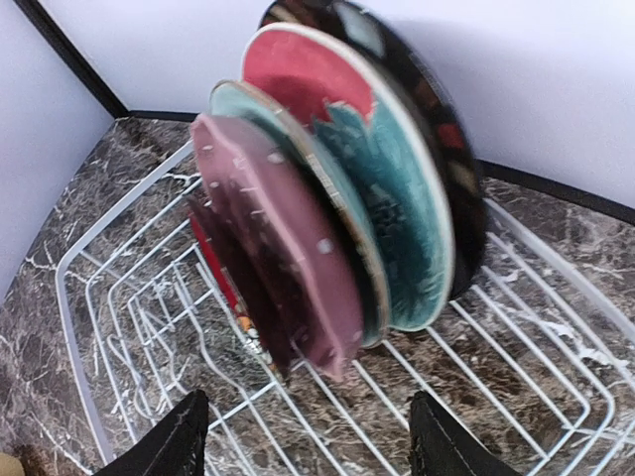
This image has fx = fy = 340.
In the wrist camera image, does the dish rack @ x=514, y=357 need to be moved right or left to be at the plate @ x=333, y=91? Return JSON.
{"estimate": "left"}
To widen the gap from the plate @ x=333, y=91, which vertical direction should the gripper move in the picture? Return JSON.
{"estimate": "down"}
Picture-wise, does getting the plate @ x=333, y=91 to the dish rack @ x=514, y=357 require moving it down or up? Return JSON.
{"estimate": "down"}
